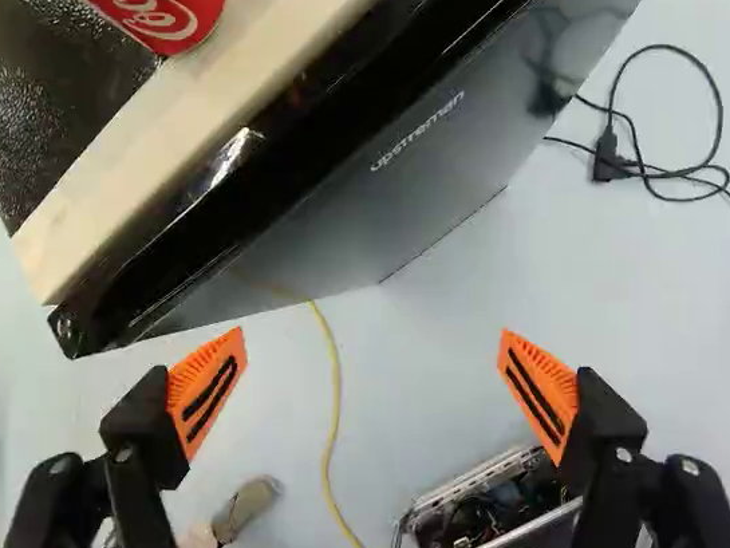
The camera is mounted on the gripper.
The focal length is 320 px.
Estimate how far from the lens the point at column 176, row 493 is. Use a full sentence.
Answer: The camera is separated from the point at column 176, row 493 by 1.134 m.
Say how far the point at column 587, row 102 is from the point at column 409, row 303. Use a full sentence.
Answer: The actual distance between the point at column 587, row 102 and the point at column 409, row 303 is close to 0.718 m.
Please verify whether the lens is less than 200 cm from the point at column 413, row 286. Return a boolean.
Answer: True
